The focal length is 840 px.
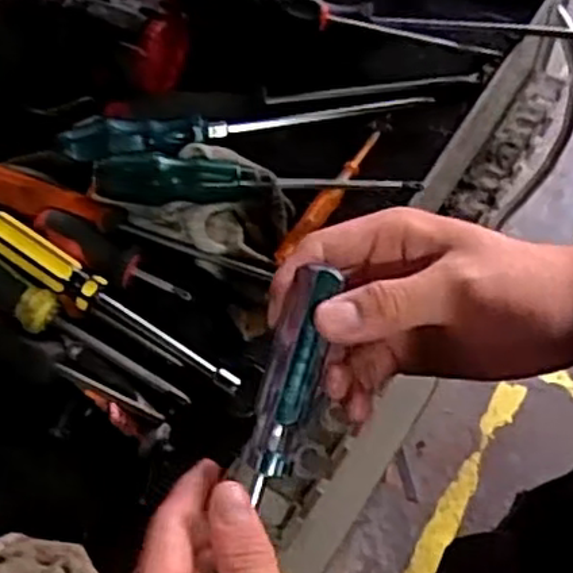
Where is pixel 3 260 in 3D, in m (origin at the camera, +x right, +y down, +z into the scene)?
(-0.168, -0.016, 0.490)

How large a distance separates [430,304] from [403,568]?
1.151m

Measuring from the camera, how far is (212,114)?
21.69 inches

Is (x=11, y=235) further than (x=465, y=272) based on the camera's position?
Yes

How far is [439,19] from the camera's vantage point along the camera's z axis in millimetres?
584

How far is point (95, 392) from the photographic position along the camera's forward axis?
470mm

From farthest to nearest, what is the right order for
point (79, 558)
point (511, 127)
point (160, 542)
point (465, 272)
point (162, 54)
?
point (511, 127), point (162, 54), point (79, 558), point (465, 272), point (160, 542)

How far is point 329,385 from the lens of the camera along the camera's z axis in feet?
1.183

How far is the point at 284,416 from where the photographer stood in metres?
0.336

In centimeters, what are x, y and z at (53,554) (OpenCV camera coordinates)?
(-11.9, 13.7, 42.3)

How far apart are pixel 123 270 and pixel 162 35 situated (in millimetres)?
160

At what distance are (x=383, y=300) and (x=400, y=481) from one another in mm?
1166

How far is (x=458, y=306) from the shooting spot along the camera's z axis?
1.102ft

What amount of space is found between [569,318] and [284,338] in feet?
0.386

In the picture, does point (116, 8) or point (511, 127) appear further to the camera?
point (511, 127)

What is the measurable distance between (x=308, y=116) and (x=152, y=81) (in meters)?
0.114

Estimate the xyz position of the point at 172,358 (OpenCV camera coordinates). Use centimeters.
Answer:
(-6.7, 4.2, 48.6)

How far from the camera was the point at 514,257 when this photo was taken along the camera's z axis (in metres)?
0.354

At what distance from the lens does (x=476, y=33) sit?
1.890ft

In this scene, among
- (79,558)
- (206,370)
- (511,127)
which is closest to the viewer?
(79,558)

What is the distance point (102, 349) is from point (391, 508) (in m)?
1.037

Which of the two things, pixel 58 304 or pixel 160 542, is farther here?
pixel 58 304

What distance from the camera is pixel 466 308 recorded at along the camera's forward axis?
0.338 metres
